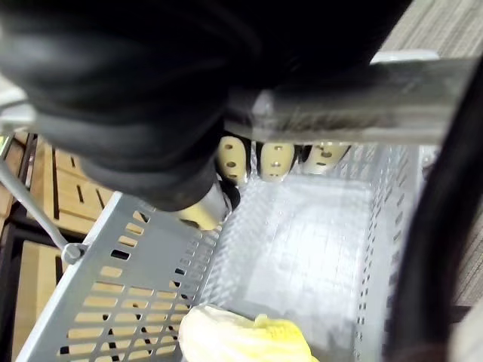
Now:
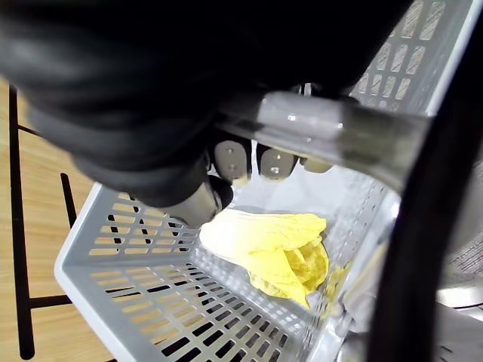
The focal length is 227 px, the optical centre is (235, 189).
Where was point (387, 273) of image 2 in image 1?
on the gripper
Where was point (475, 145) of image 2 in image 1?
on the gripper
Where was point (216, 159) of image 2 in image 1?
on the gripper
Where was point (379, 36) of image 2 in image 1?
on the gripper
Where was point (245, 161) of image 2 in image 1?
on the gripper
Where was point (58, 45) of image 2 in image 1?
on the gripper
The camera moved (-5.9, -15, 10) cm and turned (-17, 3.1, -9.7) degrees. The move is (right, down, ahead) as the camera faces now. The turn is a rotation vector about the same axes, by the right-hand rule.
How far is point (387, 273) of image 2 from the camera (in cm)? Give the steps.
Match in image 1: it moves with the camera, so can't triangulate
Depth: about 6.6 cm
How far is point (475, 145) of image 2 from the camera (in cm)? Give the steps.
Match in image 1: it moves with the camera, so can't triangulate
Depth: about 5.1 cm
